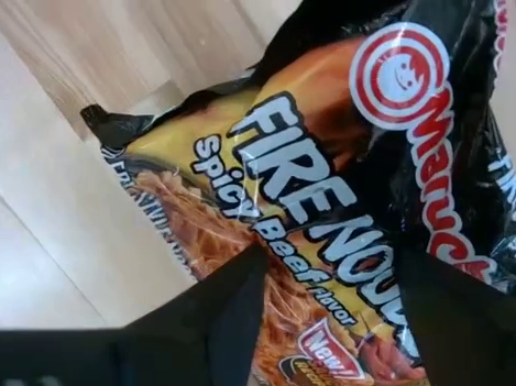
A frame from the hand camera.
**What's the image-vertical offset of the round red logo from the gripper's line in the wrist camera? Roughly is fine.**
up: 0.05 meters

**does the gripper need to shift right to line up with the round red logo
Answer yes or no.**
yes

